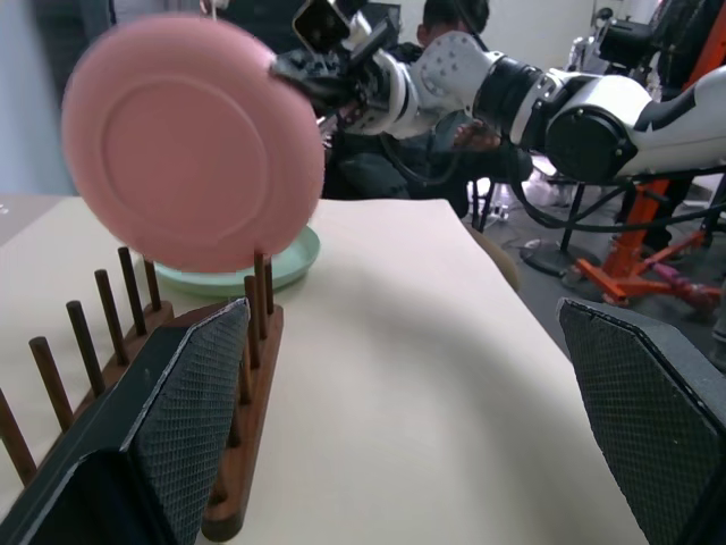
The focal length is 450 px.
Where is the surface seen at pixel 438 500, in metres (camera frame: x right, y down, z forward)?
(0.044, 0.136, 0.269)

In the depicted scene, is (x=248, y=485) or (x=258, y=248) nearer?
(x=248, y=485)

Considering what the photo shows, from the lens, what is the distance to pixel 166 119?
0.294m

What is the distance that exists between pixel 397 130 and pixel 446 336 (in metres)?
0.203

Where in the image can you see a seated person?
(452,16)

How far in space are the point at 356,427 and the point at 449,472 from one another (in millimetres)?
70

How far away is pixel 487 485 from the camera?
0.280m

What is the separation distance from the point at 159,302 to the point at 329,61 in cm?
25.1

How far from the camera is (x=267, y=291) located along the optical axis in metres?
0.371

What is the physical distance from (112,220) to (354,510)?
266 mm

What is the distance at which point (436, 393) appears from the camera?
35.2 centimetres

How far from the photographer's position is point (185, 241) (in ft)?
1.120

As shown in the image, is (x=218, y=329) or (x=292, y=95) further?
(x=292, y=95)

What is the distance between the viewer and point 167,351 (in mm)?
70

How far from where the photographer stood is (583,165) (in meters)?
0.337

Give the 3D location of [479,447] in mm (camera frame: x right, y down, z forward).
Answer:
(78, 118, 306)

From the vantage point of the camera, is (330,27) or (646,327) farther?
(330,27)

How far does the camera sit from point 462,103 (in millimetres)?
412
